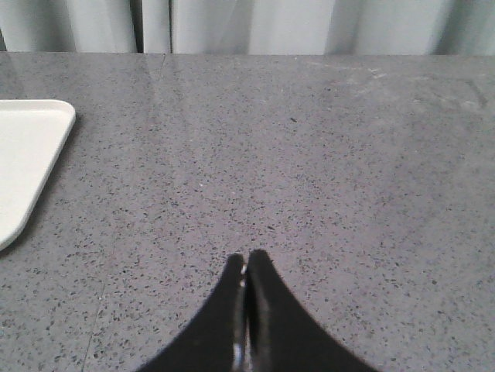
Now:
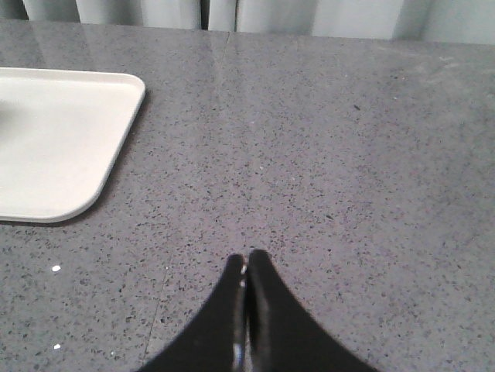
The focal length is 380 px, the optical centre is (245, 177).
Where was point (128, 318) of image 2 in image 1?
[56, 358]
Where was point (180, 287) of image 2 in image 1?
[115, 318]
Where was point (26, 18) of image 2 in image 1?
out of view
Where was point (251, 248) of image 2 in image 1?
[192, 267]
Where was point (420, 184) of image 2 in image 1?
[356, 187]
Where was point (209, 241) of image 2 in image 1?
[147, 265]
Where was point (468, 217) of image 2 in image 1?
[402, 215]
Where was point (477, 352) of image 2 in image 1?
[420, 347]
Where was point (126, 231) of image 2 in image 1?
[55, 263]
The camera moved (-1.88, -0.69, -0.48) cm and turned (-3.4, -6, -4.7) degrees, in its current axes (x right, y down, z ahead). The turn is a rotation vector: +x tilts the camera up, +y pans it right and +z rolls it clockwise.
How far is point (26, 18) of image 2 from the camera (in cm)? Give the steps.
Same point in image 1: out of view, so can't triangulate
Depth by eye ≈ 62.0 cm
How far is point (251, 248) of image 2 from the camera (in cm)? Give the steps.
Same point in image 1: (192, 267)
Lens distortion: small
Corrected for the turn = (192, 267) rotated by (3.4, 6, 4.7) degrees = (226, 240)
Disparity in x = 226 − 251 = -25 px
Pixels from centre = 226 − 245 = -19 px
Depth = (focal length × move right − pixels from centre × move ahead) / disparity = (380 × (-1.88) − (-19) × (-0.48)) / (-25) = (-714.4 − 9.12) / (-25) = -723.52 / (-25) = 28.9 cm
